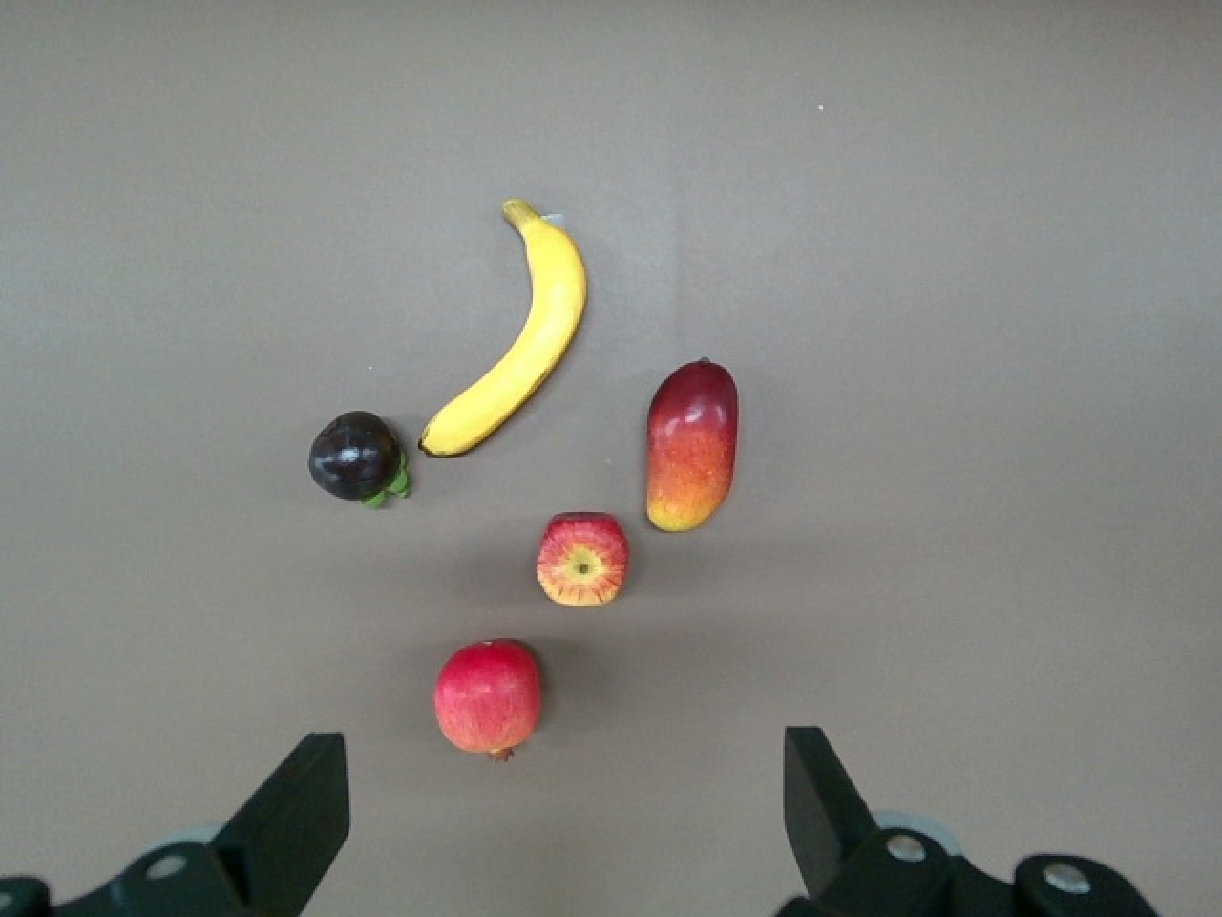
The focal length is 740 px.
Q: If this photo were flipped upside down, would the apple appear above the banana?
A: Yes
Q: If someone viewed this photo upside down, would the apple look higher than the banana to them?
A: Yes
